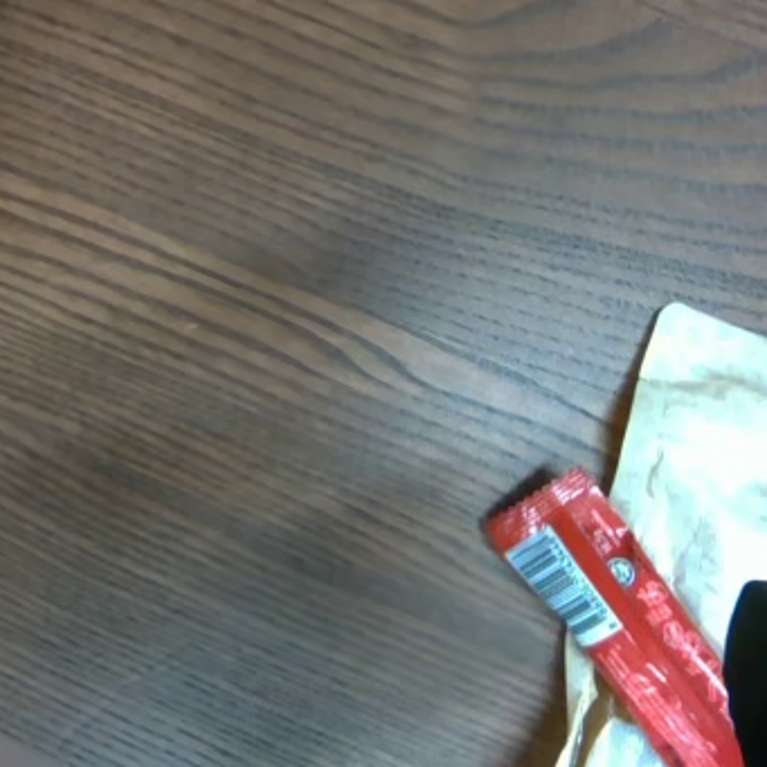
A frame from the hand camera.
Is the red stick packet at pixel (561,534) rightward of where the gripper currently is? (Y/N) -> Y
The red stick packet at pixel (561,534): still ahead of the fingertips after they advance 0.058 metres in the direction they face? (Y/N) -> Y
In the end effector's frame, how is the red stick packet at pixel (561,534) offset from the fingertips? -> 0.066 metres to the right; 0.061 metres down; 0.093 metres forward
